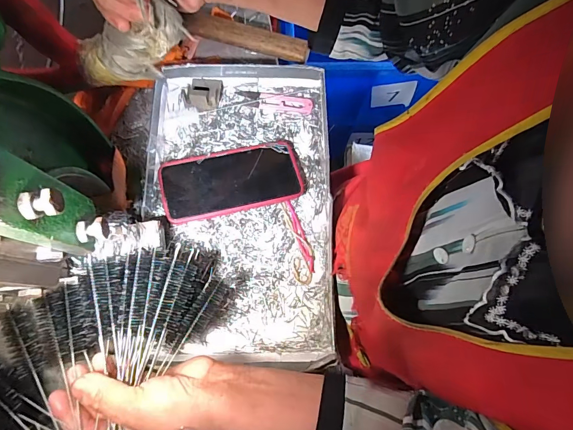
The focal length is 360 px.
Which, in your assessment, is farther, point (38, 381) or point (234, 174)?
point (234, 174)

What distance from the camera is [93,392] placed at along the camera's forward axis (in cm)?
26.9

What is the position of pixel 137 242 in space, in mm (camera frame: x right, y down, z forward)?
(-146, 27, 351)

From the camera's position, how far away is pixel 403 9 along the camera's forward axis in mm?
318

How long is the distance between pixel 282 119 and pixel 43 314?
335mm

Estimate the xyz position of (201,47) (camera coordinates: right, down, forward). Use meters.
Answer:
(-0.116, -0.228, 0.487)

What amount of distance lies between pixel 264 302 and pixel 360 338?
0.111m

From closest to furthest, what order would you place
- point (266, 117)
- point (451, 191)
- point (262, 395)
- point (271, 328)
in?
point (451, 191)
point (262, 395)
point (271, 328)
point (266, 117)

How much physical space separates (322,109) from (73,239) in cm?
34.5

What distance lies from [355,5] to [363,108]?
0.615m

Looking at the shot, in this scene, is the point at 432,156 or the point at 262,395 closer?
the point at 432,156

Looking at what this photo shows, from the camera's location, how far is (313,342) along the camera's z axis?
400mm

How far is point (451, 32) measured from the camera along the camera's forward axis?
0.286 meters

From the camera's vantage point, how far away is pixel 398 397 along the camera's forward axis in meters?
0.319

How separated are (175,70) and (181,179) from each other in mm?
148

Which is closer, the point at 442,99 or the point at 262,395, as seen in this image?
the point at 442,99

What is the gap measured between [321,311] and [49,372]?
26.3cm

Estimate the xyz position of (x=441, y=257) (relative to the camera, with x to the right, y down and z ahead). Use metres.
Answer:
(0.118, 0.032, 0.278)

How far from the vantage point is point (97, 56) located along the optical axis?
0.321 m

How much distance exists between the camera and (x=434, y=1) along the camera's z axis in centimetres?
29.5

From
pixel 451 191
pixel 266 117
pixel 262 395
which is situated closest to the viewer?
pixel 451 191

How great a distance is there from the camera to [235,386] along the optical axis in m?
0.287

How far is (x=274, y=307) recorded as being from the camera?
16.02 inches
